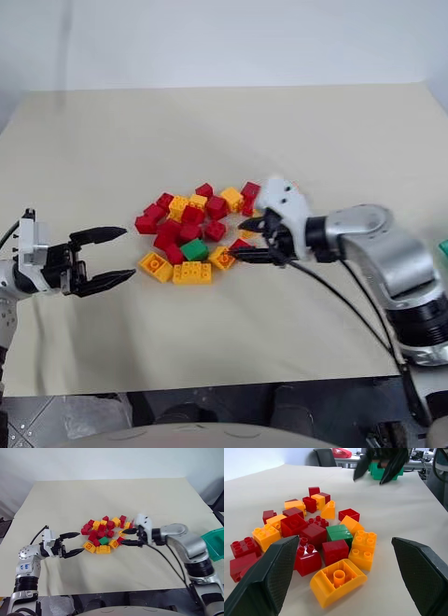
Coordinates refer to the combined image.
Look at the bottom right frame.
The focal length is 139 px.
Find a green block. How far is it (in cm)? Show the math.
Position in the image: (339, 533)
Edge pixels: (326, 529), (352, 538)
Apparent span = sqrt((352 - 326)^2 + (538 - 529)^2) = 28 px
Actual span: about 4.4 cm
Depth = focal length * actual span / apparent span = 139 * 4.4 / 28 = 21.8 cm
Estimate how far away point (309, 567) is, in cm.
17.5
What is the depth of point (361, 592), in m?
0.158
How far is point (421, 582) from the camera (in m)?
0.073
